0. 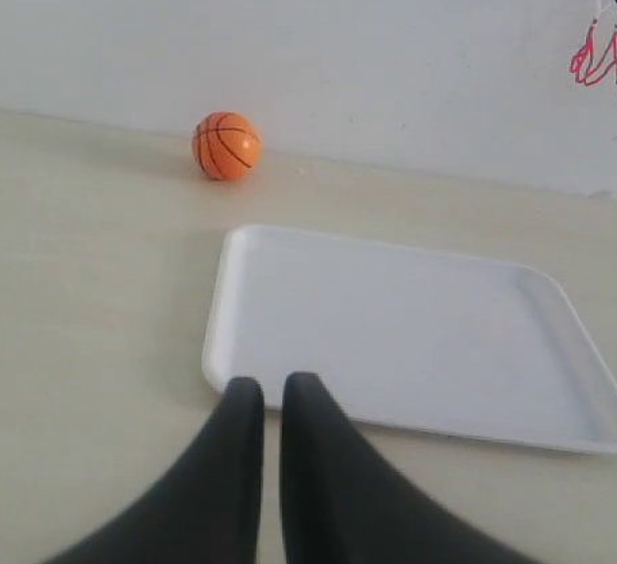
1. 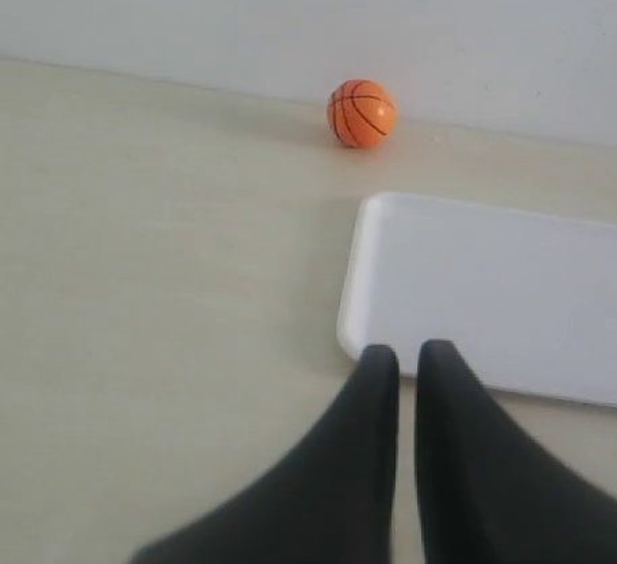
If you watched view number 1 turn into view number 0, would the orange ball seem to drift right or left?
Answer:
left
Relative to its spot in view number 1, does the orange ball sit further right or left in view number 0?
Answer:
left
